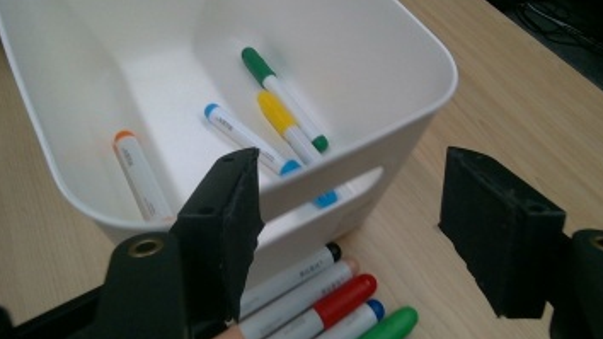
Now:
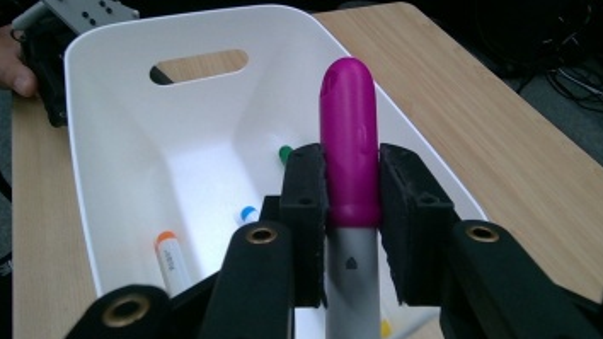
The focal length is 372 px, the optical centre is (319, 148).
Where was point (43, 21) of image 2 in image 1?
out of view
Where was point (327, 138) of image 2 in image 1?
moved
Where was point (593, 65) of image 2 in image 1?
out of view
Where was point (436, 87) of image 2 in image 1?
out of view
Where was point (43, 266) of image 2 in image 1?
out of view
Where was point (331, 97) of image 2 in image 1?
moved
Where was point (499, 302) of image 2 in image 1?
on the gripper
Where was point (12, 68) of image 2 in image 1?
out of view
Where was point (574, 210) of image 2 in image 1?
[539, 101]
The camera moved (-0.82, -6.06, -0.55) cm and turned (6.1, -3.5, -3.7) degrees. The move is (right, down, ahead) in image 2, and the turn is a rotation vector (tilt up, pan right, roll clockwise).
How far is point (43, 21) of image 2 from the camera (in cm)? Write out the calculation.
In image 1: out of view, so can't triangulate
Depth ≈ 30.5 cm
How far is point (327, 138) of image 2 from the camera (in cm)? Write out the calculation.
In image 1: it moved, so can't triangulate
Depth ≈ 10.4 cm
